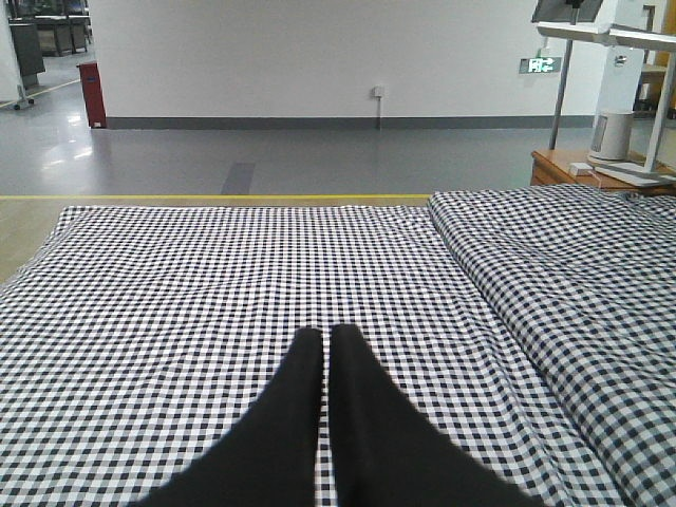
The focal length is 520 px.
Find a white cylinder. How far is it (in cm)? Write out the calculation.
Pixel: (614, 124)
Edge pixels: (607, 159), (614, 111)
Size in the image = √((614 − 607)² + (159 − 111)²) = 49 px
Physical size ≈ 17.1 cm
Depth = focal length × physical size ÷ size in the image = 520 × 17.1 ÷ 49 = 181.5 cm
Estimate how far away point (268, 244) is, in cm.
128.1
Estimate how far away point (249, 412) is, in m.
0.081
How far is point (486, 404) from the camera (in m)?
0.770
